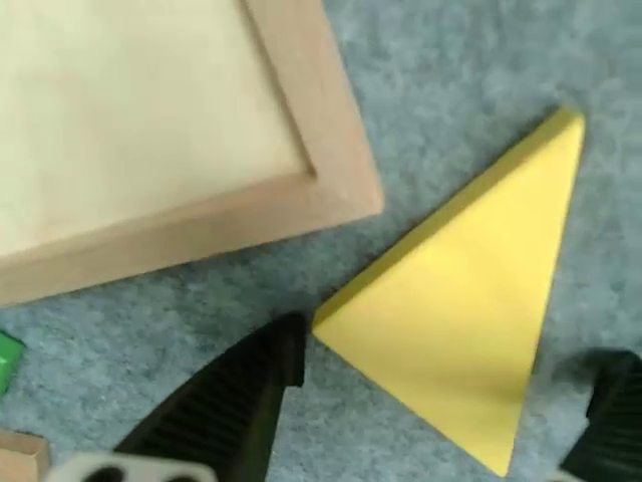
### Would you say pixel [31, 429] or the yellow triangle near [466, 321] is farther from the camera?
pixel [31, 429]

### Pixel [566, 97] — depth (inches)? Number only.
3.1

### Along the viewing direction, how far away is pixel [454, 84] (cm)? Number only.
8.1

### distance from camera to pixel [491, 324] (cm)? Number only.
9.5

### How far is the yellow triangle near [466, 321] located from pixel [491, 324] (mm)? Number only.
5

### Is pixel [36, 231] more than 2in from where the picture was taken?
Yep

